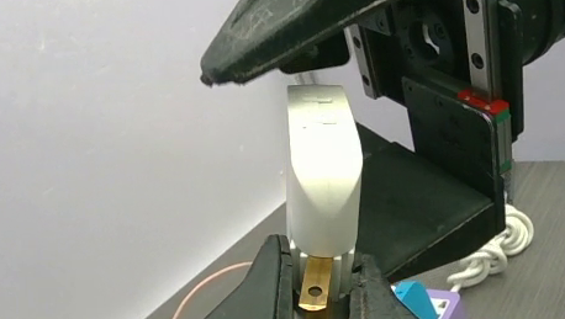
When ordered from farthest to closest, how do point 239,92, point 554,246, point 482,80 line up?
point 239,92 > point 554,246 > point 482,80

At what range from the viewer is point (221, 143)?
907mm

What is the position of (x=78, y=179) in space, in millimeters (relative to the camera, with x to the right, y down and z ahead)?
(-266, 28, 736)

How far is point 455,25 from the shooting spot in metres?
0.188

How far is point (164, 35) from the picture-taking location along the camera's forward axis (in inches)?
33.06

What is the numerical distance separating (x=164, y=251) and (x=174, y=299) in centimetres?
7.7

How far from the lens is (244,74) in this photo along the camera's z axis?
5.10 inches

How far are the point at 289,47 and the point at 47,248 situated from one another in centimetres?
65.6

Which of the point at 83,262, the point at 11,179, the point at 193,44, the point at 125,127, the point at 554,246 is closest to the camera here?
the point at 554,246

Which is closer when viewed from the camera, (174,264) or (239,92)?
(174,264)

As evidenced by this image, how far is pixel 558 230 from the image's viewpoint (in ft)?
1.942

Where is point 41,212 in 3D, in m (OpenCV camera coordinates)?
(-0.300, 0.068, 0.700)

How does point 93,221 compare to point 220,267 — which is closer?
point 93,221

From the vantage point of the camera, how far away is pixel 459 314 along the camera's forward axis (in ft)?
1.654

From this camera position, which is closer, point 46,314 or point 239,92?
point 46,314

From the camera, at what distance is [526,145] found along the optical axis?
792 millimetres

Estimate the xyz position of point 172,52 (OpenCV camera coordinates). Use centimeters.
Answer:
(-16.4, -16.1, 84.8)

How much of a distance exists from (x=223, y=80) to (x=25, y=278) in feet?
2.132

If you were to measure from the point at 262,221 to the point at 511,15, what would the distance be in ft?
2.591

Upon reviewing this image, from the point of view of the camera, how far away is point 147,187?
80.5 centimetres

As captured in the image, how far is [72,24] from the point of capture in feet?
2.434

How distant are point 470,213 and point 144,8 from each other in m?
0.724

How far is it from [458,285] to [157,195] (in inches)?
18.34
